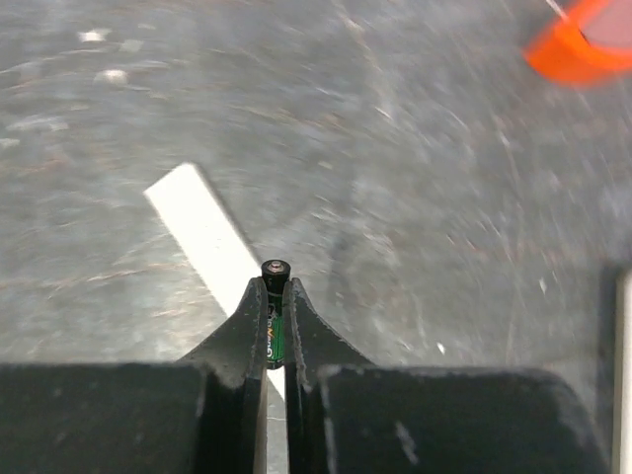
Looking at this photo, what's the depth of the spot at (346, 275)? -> 22.1 centimeters from the camera.
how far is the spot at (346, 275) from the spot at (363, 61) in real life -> 10.7 centimeters or so.
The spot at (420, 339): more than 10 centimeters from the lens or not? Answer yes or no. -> yes
